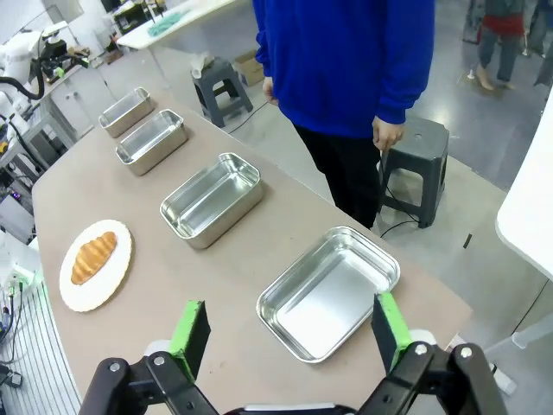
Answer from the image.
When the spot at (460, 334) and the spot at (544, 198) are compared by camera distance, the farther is the spot at (460, 334).
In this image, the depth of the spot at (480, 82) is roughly 189.6cm.
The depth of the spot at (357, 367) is 38.2cm.
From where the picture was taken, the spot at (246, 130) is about 219.9cm away.
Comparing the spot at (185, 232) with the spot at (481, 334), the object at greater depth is the spot at (481, 334).
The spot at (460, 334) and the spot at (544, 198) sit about 86.9cm from each other.
